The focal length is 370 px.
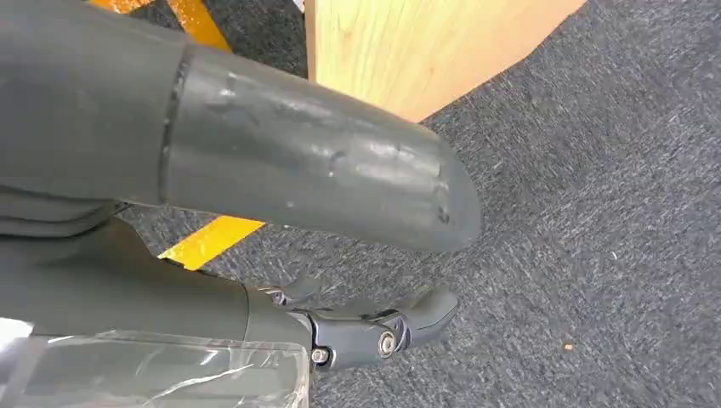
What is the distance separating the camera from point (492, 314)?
713mm

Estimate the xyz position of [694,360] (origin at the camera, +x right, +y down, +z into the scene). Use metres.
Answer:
(0.680, 0.314, 0.746)

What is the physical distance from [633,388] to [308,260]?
69.1cm

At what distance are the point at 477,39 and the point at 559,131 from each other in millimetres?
418

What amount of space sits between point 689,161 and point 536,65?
40.9 cm

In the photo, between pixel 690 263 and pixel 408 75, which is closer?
pixel 408 75

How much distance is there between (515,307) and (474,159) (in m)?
0.305

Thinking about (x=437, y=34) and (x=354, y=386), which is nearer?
(x=437, y=34)

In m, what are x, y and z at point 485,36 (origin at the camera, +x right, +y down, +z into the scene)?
(0.166, -0.227, 0.487)

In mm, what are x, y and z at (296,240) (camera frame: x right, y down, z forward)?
(-120, 61, 682)

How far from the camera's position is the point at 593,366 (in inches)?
28.28

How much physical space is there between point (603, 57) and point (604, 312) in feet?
1.847

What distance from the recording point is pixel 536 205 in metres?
0.753

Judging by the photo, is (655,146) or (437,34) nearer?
(437,34)

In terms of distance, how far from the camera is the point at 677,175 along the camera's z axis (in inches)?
31.64

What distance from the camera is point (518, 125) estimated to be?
774 millimetres

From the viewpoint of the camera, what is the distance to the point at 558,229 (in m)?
0.751

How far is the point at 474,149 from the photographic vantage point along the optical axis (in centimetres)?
75.5

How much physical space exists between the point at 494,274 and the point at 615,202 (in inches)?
12.50

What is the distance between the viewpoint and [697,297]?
767mm

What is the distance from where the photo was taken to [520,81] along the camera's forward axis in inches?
31.08
